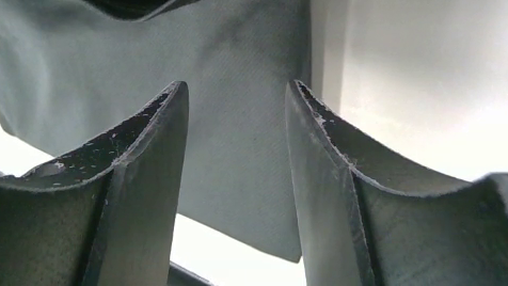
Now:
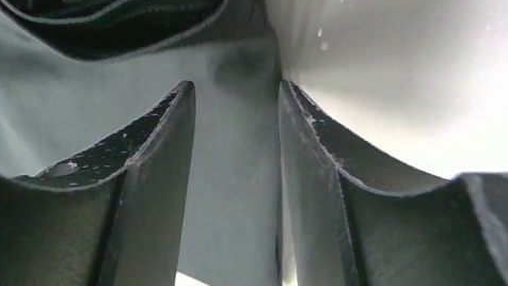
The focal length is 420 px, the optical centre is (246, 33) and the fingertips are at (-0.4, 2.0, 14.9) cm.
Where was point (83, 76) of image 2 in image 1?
[119, 27]
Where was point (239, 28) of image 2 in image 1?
out of view
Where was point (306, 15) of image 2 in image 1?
out of view
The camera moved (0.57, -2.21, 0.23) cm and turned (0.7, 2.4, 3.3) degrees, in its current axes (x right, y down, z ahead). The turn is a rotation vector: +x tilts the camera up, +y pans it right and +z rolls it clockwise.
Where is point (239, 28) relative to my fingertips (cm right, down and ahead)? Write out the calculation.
Match in image 1: out of view, so can't triangulate
Depth by eye ~ 14.5 cm
Right of the camera = (x - centre x) * depth / focal length = (239 - 246) * 14.5 / 420 = -0.2 cm
Down from the camera = (y - centre y) * depth / focal length = (28 - 33) * 14.5 / 420 = -0.2 cm
From the fingertips = (right, down, depth) - fingertips = (-0.2, -0.2, 14.5) - (-0.4, 2.0, 14.9) = (0.2, -2.2, -0.4) cm
Between the fingers? maybe
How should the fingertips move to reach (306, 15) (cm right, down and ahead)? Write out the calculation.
Match in image 1: out of view, so can't triangulate
Depth by eye ~ 14.3 cm
Right of the camera = (x - centre x) * depth / focal length = (306 - 246) * 14.3 / 420 = 2.0 cm
Down from the camera = (y - centre y) * depth / focal length = (15 - 33) * 14.3 / 420 = -0.6 cm
From the fingertips = (right, down, depth) - fingertips = (2.0, -0.6, 14.3) - (-0.4, 2.0, 14.9) = (2.4, -2.6, -0.6) cm
Between the fingers? no
